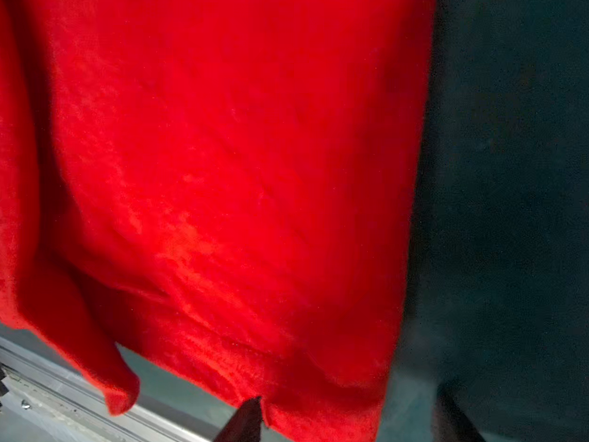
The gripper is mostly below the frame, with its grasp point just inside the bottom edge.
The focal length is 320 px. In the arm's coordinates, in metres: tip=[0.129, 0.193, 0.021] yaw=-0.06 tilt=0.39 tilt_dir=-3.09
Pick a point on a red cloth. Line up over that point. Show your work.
Red cloth: pixel (164, 132)
Going straight down, the gripper lands at: (339, 420)
Offset right in the picture: about -0.047 m
Offset up in the picture: about 0.074 m
Picture right, in the arm's axes = (cos(yaw), sin(yaw)) = (cos(-0.06), sin(-0.06)) = (0.998, -0.060)
Picture up, in the arm's axes = (-sin(yaw), cos(yaw)) = (0.060, 0.998)
Move = offset right * picture right + offset up * picture up = -0.047 * (0.998, -0.060) + 0.074 * (0.060, 0.998) = (-0.042, 0.077) m
New position = tip + move = (0.129, 0.193) + (-0.042, 0.077) = (0.087, 0.270) m
Length of the move = sqrt((-0.042)^2 + 0.077^2) = 0.088 m
Lined up before the move (within 0.02 m)? 0.088 >= 0.02, so no
